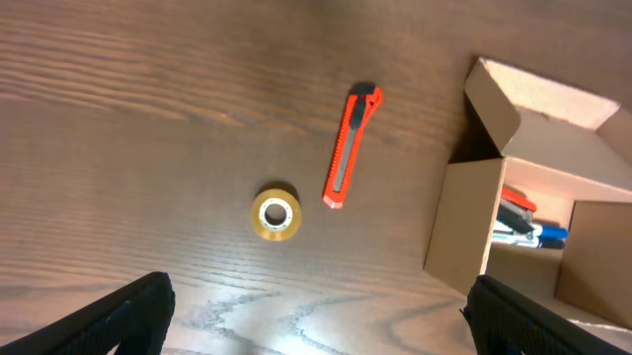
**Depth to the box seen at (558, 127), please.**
Around 15.3 in

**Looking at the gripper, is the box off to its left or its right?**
Right

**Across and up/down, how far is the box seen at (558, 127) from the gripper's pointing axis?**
Right by 11.6 in and down by 1.7 in

